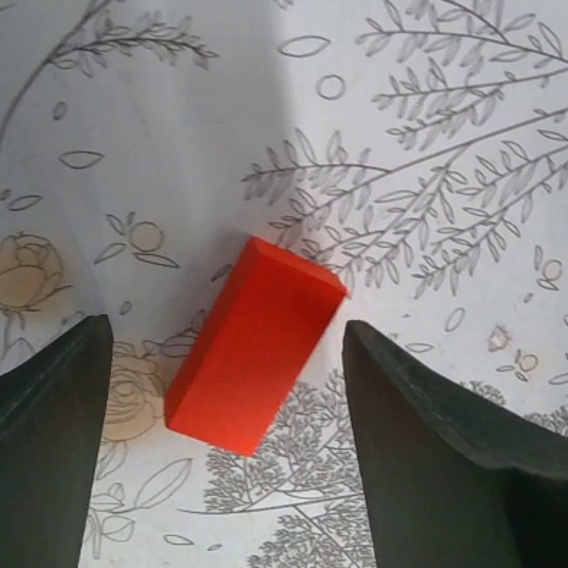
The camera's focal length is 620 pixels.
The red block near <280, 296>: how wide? That'd be about 27 millimeters.
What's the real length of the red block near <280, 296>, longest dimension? Roughly 52 millimeters at its longest.
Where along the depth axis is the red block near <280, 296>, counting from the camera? About 145 millimeters.
